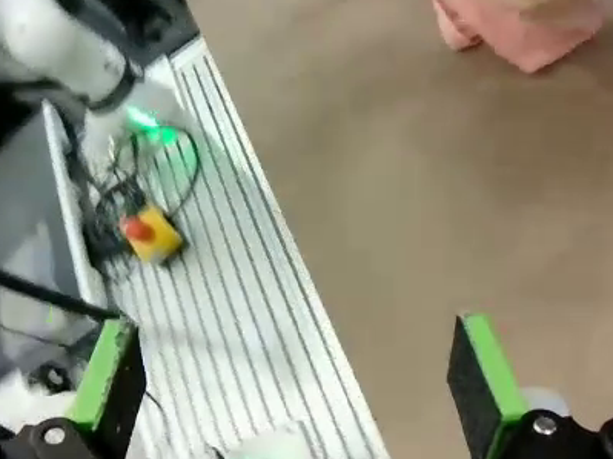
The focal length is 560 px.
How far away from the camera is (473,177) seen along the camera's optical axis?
0.623 m

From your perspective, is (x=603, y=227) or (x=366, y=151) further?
(x=366, y=151)

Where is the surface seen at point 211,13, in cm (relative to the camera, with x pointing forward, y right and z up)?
(94.0, -17.0, 39.0)

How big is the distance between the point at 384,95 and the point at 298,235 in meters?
0.216

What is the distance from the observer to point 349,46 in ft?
2.516

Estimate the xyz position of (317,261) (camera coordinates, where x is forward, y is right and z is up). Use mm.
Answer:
(676, 13, -39)

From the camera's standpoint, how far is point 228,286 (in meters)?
0.894

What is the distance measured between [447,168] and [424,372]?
0.237 m

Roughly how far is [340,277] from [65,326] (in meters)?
0.568

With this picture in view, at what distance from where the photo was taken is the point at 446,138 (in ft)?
2.148

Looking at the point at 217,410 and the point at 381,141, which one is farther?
the point at 217,410

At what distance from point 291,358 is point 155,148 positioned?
0.525 metres

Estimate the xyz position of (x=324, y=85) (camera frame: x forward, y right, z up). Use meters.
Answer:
(0.763, 0.027, 0.202)

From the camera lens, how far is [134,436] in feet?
2.819

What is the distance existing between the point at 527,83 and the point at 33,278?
0.964m

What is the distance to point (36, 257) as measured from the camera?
1.057 metres

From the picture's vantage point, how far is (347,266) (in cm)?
65.7

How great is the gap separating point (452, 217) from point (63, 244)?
765 mm

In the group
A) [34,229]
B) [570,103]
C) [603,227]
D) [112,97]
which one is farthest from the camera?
[34,229]

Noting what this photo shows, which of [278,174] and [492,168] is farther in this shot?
[278,174]

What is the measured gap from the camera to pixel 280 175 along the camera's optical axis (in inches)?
29.20

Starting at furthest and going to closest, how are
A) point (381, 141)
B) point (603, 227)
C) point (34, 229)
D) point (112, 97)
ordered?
1. point (34, 229)
2. point (112, 97)
3. point (381, 141)
4. point (603, 227)

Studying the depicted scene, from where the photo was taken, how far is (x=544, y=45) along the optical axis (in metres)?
0.600
